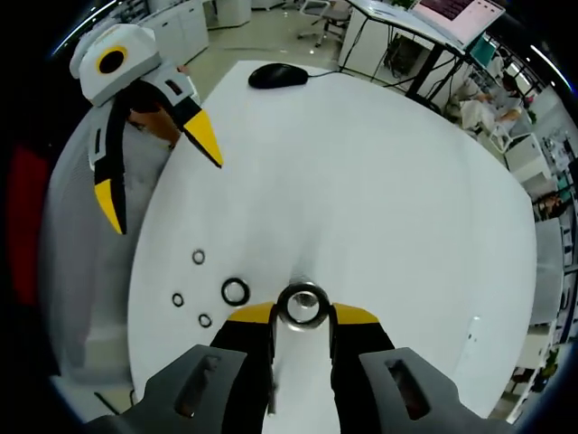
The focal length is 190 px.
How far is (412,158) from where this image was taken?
0.267 metres

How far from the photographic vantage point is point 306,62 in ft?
4.267

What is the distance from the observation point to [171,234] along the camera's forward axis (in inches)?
8.46

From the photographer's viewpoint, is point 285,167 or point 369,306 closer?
point 369,306

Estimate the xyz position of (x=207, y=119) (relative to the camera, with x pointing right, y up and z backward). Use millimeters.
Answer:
(-70, 81, -125)

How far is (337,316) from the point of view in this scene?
0.088 metres

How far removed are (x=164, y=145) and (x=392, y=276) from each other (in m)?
0.400

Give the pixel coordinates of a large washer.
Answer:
(301, 306)

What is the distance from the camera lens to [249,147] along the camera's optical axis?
251 millimetres

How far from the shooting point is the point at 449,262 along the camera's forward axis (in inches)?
8.96

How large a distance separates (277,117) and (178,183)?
17.8 cm

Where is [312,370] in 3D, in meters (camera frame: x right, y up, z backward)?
(0.020, -0.183, -0.185)

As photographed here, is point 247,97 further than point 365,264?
Yes

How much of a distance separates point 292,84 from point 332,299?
351mm

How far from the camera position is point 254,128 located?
0.260m

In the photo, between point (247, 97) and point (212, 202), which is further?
point (247, 97)

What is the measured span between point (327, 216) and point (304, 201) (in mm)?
34

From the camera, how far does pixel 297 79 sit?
0.275 m
